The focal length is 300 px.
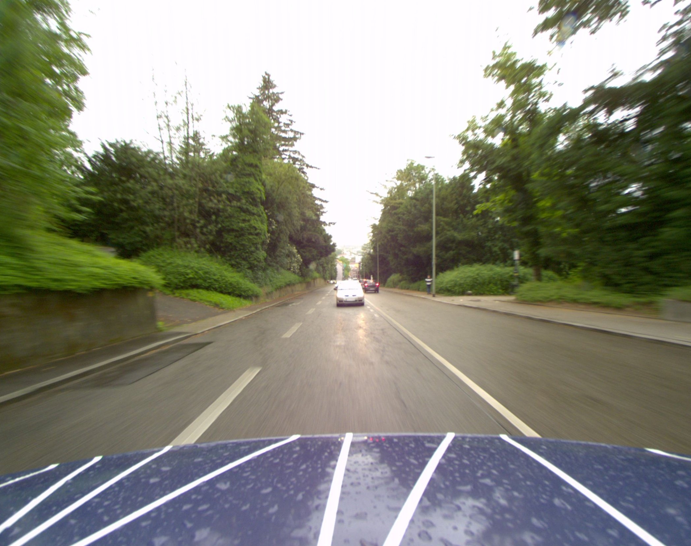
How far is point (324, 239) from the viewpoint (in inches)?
1728

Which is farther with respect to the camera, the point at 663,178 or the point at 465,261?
the point at 465,261

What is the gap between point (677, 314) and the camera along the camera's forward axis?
24.0 feet

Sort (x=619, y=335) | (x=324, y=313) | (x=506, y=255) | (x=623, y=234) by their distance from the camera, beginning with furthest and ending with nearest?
(x=506, y=255) → (x=324, y=313) → (x=623, y=234) → (x=619, y=335)

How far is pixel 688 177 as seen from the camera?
7315mm

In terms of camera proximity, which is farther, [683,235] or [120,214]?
[120,214]

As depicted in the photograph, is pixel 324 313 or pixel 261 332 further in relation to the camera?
pixel 324 313

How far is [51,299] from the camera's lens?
6.41m

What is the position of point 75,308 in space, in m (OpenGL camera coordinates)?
(-6.16, -0.82, -6.94)

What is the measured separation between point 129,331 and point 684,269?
15.1m

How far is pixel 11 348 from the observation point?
5555 millimetres

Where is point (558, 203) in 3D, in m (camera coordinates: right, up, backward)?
(7.48, 2.42, -10.51)

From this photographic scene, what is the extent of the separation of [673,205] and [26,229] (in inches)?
633

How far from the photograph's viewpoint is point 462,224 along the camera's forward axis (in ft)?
88.6

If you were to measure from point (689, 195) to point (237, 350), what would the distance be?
11.7 m

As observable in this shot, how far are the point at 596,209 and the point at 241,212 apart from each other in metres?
19.2

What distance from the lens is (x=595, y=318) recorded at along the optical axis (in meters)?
9.25

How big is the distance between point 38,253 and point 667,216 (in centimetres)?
1531

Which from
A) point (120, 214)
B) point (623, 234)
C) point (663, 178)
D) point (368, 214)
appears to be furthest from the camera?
point (368, 214)

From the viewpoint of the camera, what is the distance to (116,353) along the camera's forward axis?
746 cm

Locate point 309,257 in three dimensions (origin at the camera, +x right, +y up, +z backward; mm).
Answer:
(-5085, 2130, -43316)

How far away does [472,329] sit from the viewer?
29.6 feet

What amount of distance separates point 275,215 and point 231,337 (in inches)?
652
